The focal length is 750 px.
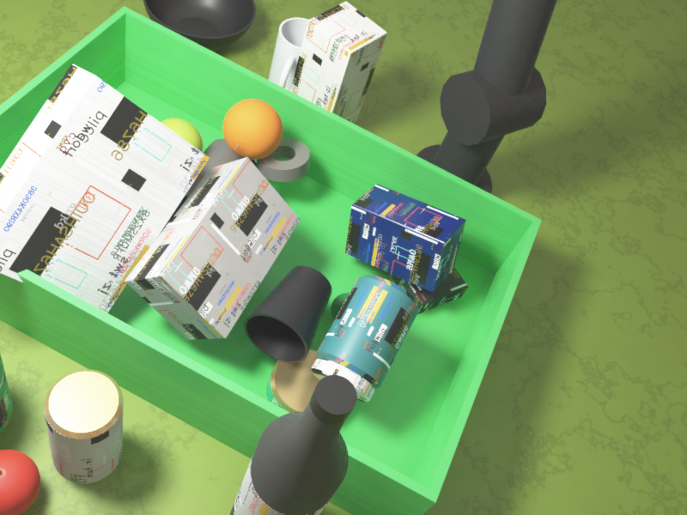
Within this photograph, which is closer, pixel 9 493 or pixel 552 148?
pixel 9 493

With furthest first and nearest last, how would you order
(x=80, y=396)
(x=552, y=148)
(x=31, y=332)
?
(x=552, y=148), (x=31, y=332), (x=80, y=396)

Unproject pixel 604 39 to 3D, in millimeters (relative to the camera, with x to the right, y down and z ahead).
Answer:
(495, -414, 1433)

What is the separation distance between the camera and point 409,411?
868 mm

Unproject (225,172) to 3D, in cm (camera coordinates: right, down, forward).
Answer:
(-12.9, -9.3, 82.4)

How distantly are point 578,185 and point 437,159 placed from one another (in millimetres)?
271

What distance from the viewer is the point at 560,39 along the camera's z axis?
54.97 inches

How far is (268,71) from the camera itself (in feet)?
3.775

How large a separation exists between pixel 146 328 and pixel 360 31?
1.492 feet

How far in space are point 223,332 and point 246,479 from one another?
0.168 m

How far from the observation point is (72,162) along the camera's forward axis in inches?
28.05

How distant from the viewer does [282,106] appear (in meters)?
0.970

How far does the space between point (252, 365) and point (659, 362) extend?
1.795ft

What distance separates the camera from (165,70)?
3.325ft

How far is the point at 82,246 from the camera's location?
2.468ft

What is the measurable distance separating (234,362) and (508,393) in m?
0.334

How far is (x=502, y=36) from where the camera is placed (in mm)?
867

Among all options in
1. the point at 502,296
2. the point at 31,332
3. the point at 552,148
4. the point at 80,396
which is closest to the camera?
the point at 80,396

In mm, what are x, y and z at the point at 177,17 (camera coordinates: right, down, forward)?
(-256, -370, 1164)

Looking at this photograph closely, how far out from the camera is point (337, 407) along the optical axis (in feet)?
1.697

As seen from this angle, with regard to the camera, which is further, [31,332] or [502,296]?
[502,296]

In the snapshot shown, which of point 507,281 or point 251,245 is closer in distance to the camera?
point 251,245

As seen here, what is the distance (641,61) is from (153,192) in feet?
3.408
